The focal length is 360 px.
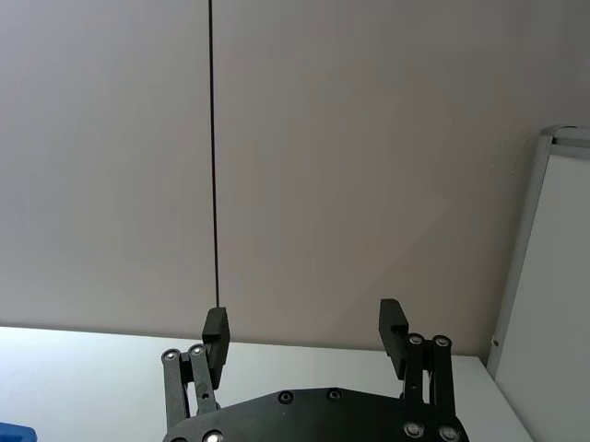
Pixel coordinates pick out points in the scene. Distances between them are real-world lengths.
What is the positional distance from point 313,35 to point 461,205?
0.305m

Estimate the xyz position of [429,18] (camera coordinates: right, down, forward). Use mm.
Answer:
(166, -248, 440)

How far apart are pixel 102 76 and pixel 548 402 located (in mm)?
694

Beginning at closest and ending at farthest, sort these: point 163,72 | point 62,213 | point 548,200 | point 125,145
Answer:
point 548,200 < point 163,72 < point 125,145 < point 62,213

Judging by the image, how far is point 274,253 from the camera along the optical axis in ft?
1.820

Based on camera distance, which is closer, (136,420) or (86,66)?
(136,420)

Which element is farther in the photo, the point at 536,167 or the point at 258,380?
the point at 258,380

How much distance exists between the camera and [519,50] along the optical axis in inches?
17.41

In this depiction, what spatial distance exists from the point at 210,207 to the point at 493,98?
1.346 feet

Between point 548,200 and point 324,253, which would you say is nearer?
point 548,200

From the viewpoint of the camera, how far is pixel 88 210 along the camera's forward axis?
1.802 ft

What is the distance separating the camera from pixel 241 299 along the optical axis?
0.584m

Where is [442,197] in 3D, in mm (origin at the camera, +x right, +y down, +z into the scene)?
(210, -34, 508)

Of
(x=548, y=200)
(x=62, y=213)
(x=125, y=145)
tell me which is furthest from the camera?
(x=62, y=213)

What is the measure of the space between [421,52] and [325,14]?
0.129 m

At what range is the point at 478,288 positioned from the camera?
548 millimetres

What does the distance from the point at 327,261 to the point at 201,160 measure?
0.782 feet

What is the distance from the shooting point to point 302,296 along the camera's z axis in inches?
22.62

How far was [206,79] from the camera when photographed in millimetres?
482

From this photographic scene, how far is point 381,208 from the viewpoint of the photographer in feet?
1.706

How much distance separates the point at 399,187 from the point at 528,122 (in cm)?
18.1

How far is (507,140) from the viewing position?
0.476m

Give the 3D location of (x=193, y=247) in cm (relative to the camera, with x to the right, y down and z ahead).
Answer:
(-15.4, 4.0, 55.9)
